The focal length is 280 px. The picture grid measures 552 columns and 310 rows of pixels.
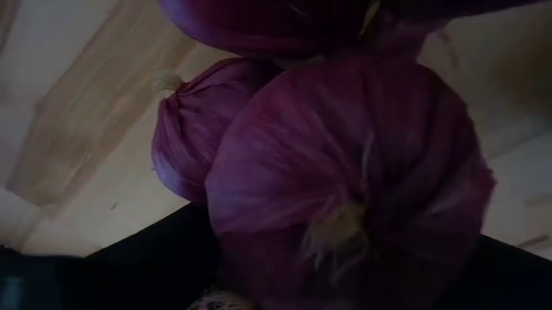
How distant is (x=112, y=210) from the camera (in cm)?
15.5

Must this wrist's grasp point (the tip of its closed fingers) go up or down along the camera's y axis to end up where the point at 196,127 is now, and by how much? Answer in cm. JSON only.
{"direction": "up", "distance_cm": 2.8}

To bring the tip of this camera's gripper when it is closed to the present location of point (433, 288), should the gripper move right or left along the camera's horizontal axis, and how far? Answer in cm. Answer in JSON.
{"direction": "right", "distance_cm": 2.8}

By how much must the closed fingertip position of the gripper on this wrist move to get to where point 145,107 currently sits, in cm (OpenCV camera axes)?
(-6.4, -4.0, 0.4)

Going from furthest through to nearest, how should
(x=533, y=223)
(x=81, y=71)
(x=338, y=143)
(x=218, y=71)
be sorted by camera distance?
(x=533, y=223) > (x=81, y=71) > (x=218, y=71) > (x=338, y=143)

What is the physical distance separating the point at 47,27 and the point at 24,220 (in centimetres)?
12.9

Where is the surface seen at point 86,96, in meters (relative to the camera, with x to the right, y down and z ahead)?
(-0.078, -0.025, 0.114)

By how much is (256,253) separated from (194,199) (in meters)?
0.029

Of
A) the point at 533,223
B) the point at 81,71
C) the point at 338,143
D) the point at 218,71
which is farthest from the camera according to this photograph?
the point at 533,223

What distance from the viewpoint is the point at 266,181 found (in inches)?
2.56

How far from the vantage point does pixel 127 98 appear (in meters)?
0.112

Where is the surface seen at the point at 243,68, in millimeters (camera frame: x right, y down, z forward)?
(-10, -27, 83)

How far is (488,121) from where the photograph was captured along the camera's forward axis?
104 mm

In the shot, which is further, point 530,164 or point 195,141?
point 530,164

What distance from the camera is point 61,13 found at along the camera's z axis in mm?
95

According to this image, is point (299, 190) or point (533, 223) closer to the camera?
point (299, 190)

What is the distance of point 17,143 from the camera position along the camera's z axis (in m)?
0.132

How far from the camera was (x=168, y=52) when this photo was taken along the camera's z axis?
10.0cm

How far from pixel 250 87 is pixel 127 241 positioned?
51mm

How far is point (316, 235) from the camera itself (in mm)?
64

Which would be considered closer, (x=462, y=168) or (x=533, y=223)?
(x=462, y=168)

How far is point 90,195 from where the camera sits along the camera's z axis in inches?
5.85

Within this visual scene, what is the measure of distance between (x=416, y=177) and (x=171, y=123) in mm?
68

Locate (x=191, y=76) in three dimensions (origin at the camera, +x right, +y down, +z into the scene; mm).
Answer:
(-33, -31, 104)

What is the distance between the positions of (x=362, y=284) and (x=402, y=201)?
0.021 metres

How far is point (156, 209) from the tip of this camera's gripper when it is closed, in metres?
0.087

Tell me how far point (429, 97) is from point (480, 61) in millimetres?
47
